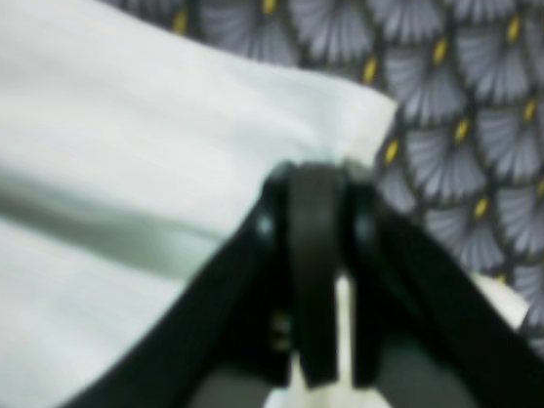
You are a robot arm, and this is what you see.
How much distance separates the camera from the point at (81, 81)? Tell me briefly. 15.6 centimetres from the camera.
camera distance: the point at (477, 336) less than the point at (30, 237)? yes
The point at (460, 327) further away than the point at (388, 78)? no
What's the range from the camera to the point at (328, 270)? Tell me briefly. Approximately 9.2 centimetres.
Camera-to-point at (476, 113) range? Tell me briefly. About 18.4 centimetres from the camera.
